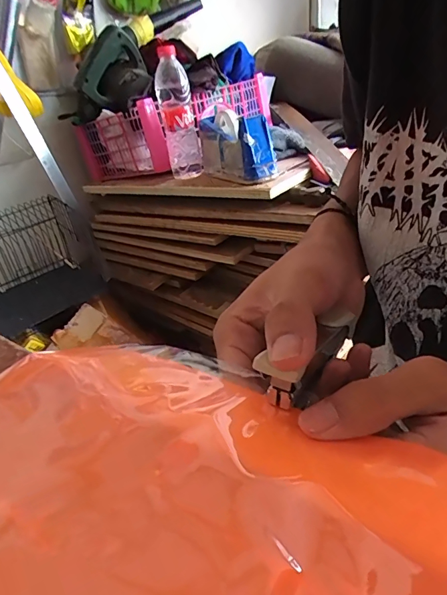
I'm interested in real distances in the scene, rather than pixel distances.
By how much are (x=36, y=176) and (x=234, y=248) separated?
1.778ft

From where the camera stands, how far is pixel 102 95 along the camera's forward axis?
0.866 meters

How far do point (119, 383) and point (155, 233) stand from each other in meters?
0.732

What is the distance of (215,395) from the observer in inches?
7.27

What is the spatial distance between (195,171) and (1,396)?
2.312 ft

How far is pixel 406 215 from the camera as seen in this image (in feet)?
0.790

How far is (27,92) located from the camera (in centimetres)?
75.0

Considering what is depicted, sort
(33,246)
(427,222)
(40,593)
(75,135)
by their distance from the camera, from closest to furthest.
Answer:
(40,593) < (427,222) < (33,246) < (75,135)

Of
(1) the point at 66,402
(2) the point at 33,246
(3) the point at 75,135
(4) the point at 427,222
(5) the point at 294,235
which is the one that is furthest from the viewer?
(3) the point at 75,135

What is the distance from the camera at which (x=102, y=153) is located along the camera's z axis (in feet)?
3.064

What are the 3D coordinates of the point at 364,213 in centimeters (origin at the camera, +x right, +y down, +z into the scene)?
(8.7, -5.2, 25.2)

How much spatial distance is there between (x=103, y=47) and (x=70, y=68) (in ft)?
0.541

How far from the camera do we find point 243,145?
0.655m

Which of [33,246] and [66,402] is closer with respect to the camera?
[66,402]

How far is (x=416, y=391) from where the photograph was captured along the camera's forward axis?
0.162 metres

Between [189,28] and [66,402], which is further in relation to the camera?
[189,28]

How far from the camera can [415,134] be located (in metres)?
0.222

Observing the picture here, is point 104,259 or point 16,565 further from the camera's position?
point 104,259

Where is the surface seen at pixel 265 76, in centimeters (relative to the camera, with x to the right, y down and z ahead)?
(10.4, -53.9, 99.7)

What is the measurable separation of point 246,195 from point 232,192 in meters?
0.026

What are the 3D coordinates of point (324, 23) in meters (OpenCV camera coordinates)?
(0.375, -1.022, 1.526)

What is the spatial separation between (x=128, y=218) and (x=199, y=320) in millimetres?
284

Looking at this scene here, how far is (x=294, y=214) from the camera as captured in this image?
66.0 centimetres
